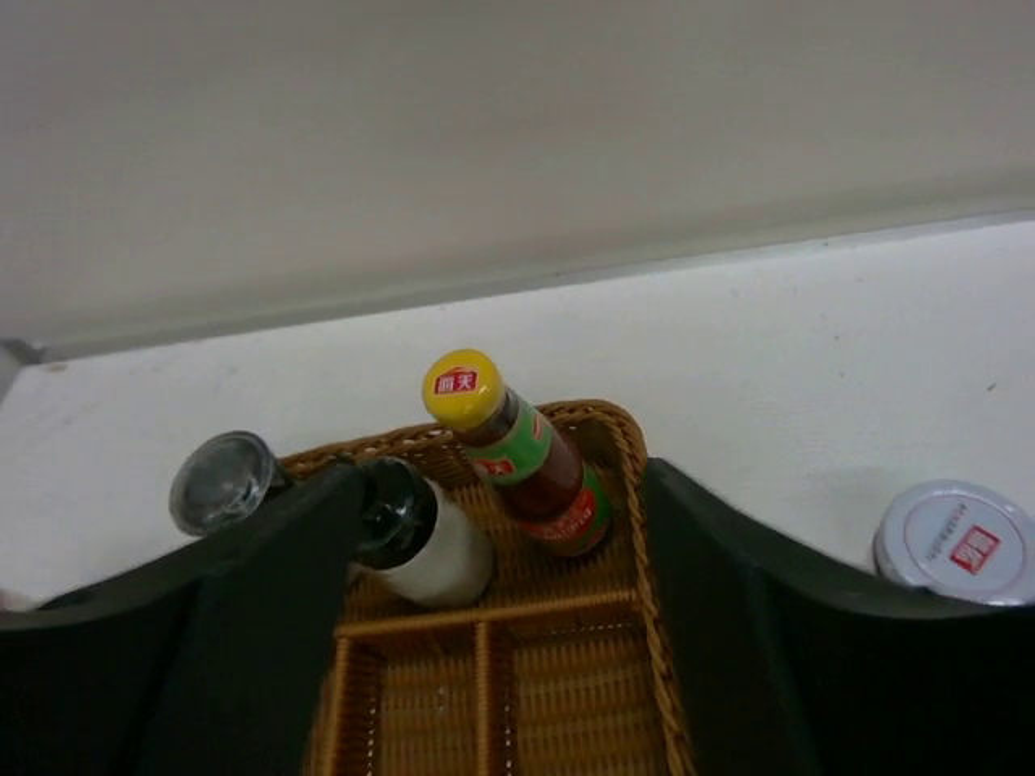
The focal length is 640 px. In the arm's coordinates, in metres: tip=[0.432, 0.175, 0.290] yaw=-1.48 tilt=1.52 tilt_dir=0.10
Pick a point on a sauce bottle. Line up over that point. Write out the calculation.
Sauce bottle: pixel (547, 489)
Spot straight below the gripper: (642, 700)
Error right in the picture ~ -0.022 m
Error up in the picture ~ 0.077 m
Picture right, in the arm's axes = (cos(yaw), sin(yaw)) = (cos(-1.48), sin(-1.48)) = (0.091, -0.996)
Picture up, in the arm's axes = (-sin(yaw), cos(yaw)) = (0.996, 0.091)
Move = error right * picture right + error up * picture up = -0.022 * (0.091, -0.996) + 0.077 * (0.996, 0.091) = (0.075, 0.029) m
Goal = tip + move = (0.432, 0.175) + (0.075, 0.029) = (0.507, 0.204) m
Distance to move = sqrt(0.075**2 + 0.029**2) = 0.080 m
Lined up to begin with (within 0.02 m)? 0.080 >= 0.02, so no
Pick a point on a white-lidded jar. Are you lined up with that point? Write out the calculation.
White-lidded jar: pixel (954, 537)
Spot straight below the gripper: (642, 700)
Error right in the picture ~ 0.151 m
Error up in the picture ~ 0.038 m
Picture right, in the arm's axes = (cos(yaw), sin(yaw)) = (cos(-1.48), sin(-1.48)) = (0.091, -0.996)
Picture up, in the arm's axes = (-sin(yaw), cos(yaw)) = (0.996, 0.091)
Move = error right * picture right + error up * picture up = 0.151 * (0.091, -0.996) + 0.038 * (0.996, 0.091) = (0.052, -0.147) m
Goal = tip + move = (0.432, 0.175) + (0.052, -0.147) = (0.484, 0.028) m
Distance to move = sqrt(0.052**2 + (-0.147)**2) = 0.156 m
Lined up (within 0.02 m)? 0.156 >= 0.02, so no
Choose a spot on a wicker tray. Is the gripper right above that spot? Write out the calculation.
Wicker tray: pixel (544, 679)
Spot straight below the gripper: (642, 700)
Error right in the picture ~ -0.055 m
Error up in the picture ~ 0.015 m
Picture right, in the arm's axes = (cos(yaw), sin(yaw)) = (cos(-1.48), sin(-1.48)) = (0.091, -0.996)
Picture up, in the arm's axes = (-sin(yaw), cos(yaw)) = (0.996, 0.091)
Move = error right * picture right + error up * picture up = -0.055 * (0.091, -0.996) + 0.015 * (0.996, 0.091) = (0.010, 0.056) m
Goal = tip + move = (0.432, 0.175) + (0.010, 0.056) = (0.442, 0.231) m
Distance to move = sqrt(0.010**2 + 0.056**2) = 0.057 m
Lined up (within 0.02 m)? 0.057 >= 0.02, so no
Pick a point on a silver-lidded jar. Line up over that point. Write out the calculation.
Silver-lidded jar: pixel (232, 476)
Spot straight below the gripper: (642, 700)
Error right in the picture ~ -0.191 m
Error up in the picture ~ 0.099 m
Picture right, in the arm's axes = (cos(yaw), sin(yaw)) = (cos(-1.48), sin(-1.48)) = (0.091, -0.996)
Picture up, in the arm's axes = (-sin(yaw), cos(yaw)) = (0.996, 0.091)
Move = error right * picture right + error up * picture up = -0.191 * (0.091, -0.996) + 0.099 * (0.996, 0.091) = (0.081, 0.199) m
Goal = tip + move = (0.432, 0.175) + (0.081, 0.199) = (0.513, 0.374) m
Distance to move = sqrt(0.081**2 + 0.199**2) = 0.215 m
Lined up to begin with (within 0.02 m)? 0.215 >= 0.02, so no
